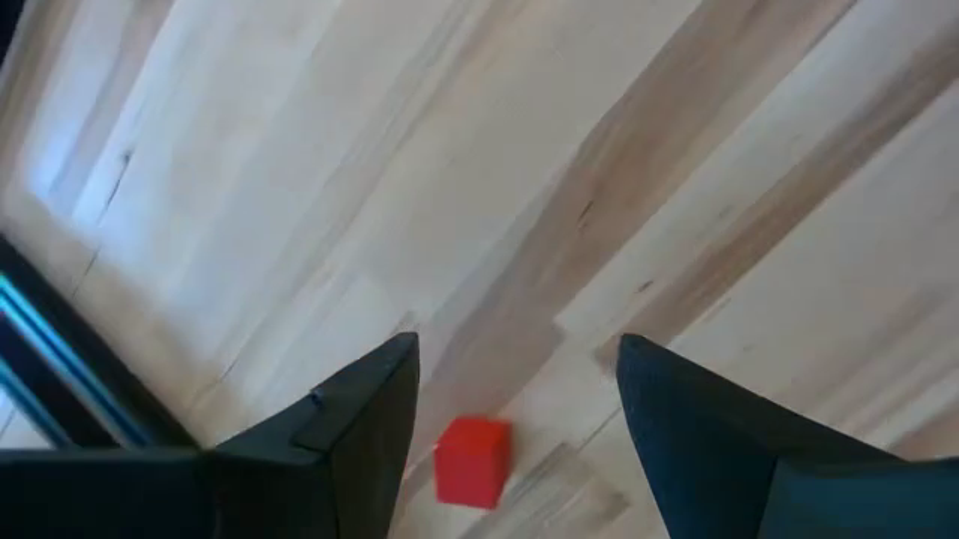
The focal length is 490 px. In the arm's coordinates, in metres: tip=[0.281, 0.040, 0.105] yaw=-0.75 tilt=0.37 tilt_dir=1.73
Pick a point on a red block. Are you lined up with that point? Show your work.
Red block: pixel (471, 451)
Where the gripper would land: (579, 288)
Error right in the picture ≈ -0.044 m
Error up in the picture ≈ -0.073 m
Picture right, in the arm's axes = (cos(yaw), sin(yaw)) = (cos(-0.75), sin(-0.75)) = (0.732, -0.682)
Picture up, in the arm's axes = (-sin(yaw), cos(yaw)) = (0.682, 0.732)
Move = error right * picture right + error up * picture up = -0.044 * (0.732, -0.682) + (-0.073) * (0.682, 0.732) = (-0.082, -0.023) m
New position = tip + move = (0.281, 0.040) + (-0.082, -0.023) = (0.199, 0.017) m
Distance to move = sqrt((-0.082)^2 + (-0.023)^2) = 0.085 m
Lined up (within 0.02 m)? 0.085 >= 0.02, so no
